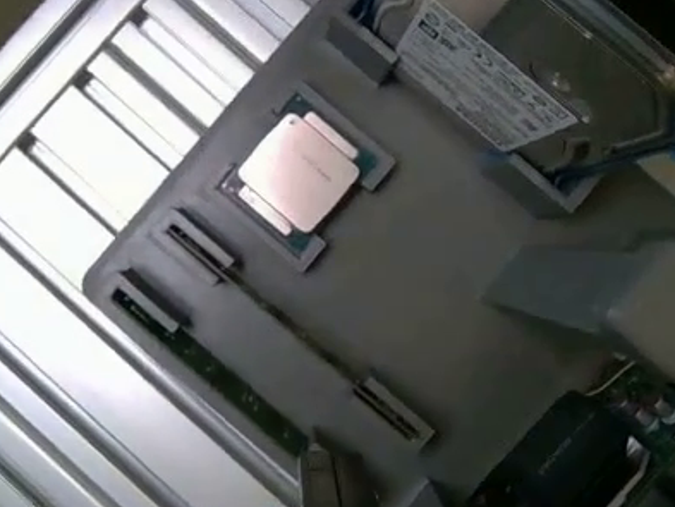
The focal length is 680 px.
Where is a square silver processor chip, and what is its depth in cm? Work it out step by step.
Location: (308, 174)
Edge pixels: (265, 136), (339, 202)
Size in pixels = sqrt((339 - 265)^2 + (202 - 136)^2) = 99 px
Real size: about 4.3 cm
Distance = focal length * real size / size in pixels = 680 * 4.3 / 99 = 29.5 cm
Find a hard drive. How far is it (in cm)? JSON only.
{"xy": [555, 36], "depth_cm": 18.0}
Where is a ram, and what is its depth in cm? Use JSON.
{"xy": [229, 380], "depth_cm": 29.6}
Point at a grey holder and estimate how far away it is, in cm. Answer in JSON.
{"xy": [452, 296], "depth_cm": 30.5}
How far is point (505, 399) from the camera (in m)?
0.302
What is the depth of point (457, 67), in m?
0.243
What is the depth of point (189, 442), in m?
0.313
